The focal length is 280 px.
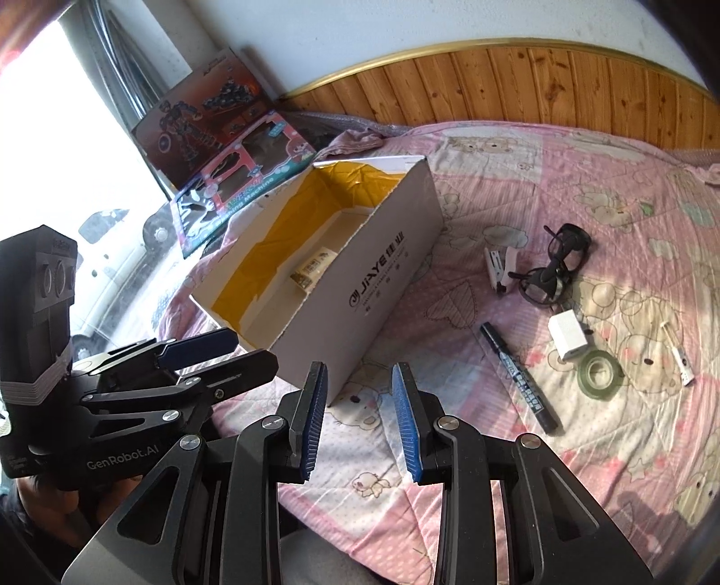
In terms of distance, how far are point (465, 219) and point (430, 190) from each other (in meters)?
0.089

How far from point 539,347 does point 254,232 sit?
419 millimetres

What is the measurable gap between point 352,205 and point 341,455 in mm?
409

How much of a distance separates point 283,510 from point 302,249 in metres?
0.411

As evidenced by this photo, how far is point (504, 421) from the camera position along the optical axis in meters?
0.213

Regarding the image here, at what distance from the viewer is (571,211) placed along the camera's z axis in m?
0.307

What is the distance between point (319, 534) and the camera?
208 mm

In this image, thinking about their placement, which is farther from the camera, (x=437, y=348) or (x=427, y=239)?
(x=427, y=239)

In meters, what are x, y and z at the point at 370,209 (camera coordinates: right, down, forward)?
(0.024, -0.157, 0.470)

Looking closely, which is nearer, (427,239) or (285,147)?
(427,239)

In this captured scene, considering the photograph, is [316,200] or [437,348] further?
[316,200]

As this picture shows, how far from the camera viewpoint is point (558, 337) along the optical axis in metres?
0.221

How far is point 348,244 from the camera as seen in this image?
25.5cm

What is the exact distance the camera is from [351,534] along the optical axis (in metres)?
0.198

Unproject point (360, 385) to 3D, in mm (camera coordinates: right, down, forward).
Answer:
(4, 98, 302)

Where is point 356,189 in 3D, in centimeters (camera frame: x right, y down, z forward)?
(-0.1, -18.4, 44.2)

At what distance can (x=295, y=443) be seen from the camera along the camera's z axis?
72mm

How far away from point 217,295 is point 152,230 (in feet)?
15.753

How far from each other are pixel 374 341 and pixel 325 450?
14.1 centimetres

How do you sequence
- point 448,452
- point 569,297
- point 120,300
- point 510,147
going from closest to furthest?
point 448,452 → point 569,297 → point 510,147 → point 120,300

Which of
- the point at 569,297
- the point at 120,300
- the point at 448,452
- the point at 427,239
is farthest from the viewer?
the point at 120,300

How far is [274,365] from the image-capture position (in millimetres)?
144

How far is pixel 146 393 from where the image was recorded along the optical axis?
0.085m
